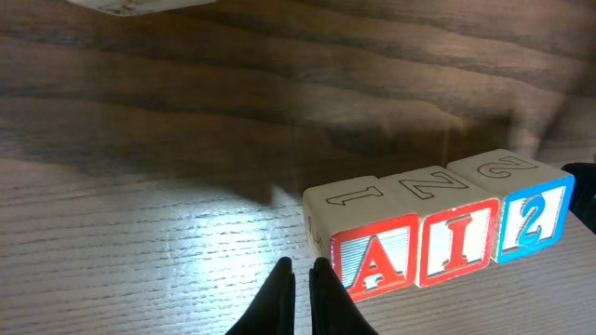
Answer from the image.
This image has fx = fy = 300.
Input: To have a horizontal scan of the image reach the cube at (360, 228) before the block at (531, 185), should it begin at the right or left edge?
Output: Left
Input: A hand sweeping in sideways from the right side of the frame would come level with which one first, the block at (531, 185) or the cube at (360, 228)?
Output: The block
